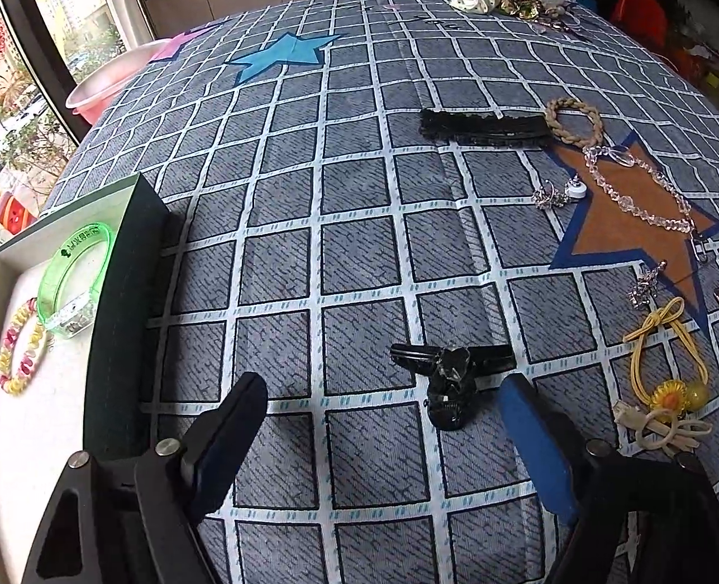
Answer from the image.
Input: Is the surface at (631, 125) more distant from the camera than 13 centimeters?
a) No b) Yes
Output: b) Yes
Input: What distance is the surface at (494, 379) from the camera at?
a) 12 centimeters b) 23 centimeters
Output: a) 12 centimeters
Input: Which sits further from the lens, the surface at (487, 469) or the surface at (140, 369)?
a) the surface at (140, 369) b) the surface at (487, 469)
Output: a) the surface at (140, 369)
Input: The surface at (283, 225) and the surface at (497, 305): which one is nearer to the camera?
a) the surface at (497, 305) b) the surface at (283, 225)
Output: a) the surface at (497, 305)
Input: In this picture, how far from the camera is the surface at (172, 136)?
a) 23 centimeters b) 35 centimeters c) 53 centimeters d) 15 centimeters
Output: a) 23 centimeters
